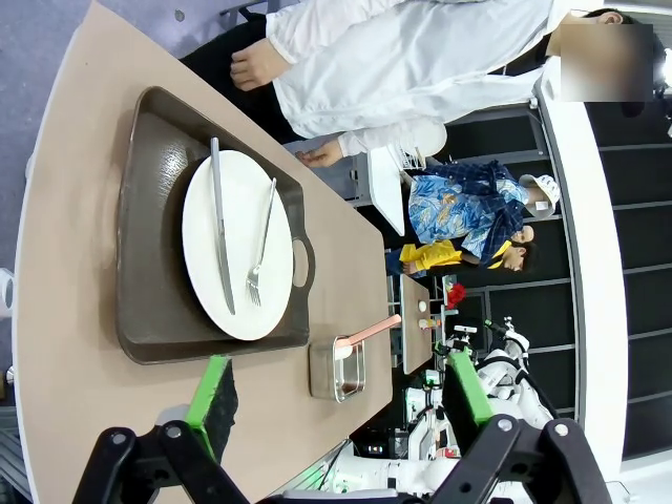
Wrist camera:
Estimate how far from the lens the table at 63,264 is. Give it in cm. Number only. 26.6
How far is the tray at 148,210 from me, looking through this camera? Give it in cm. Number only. 37.0
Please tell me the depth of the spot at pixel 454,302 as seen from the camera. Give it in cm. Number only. 455.9
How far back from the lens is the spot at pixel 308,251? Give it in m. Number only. 0.683
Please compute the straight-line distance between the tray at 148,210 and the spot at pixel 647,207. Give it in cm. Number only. 499.9
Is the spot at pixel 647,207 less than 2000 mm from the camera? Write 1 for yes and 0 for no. 0
